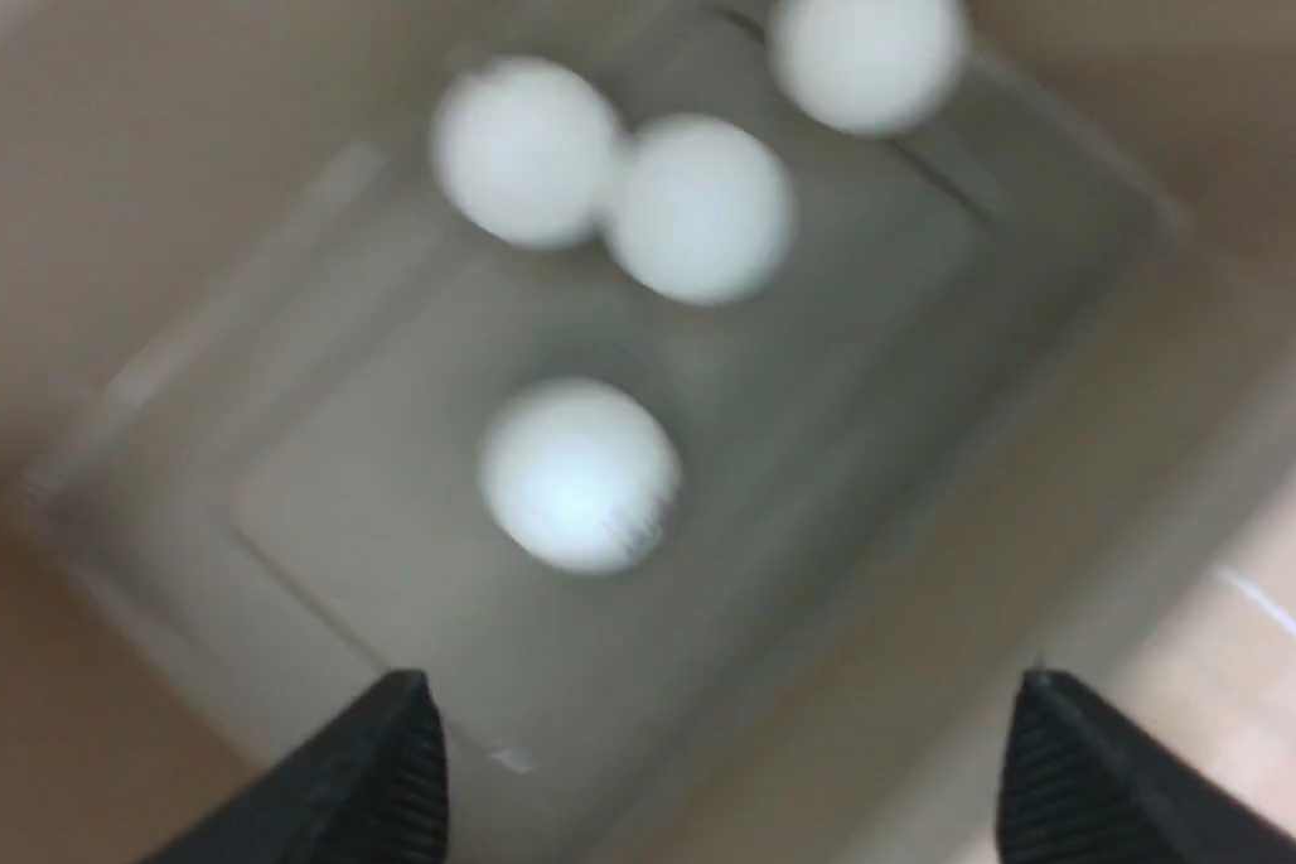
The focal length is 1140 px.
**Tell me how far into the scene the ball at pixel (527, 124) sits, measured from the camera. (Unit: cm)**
25.0

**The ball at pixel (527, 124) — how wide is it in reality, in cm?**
4.3

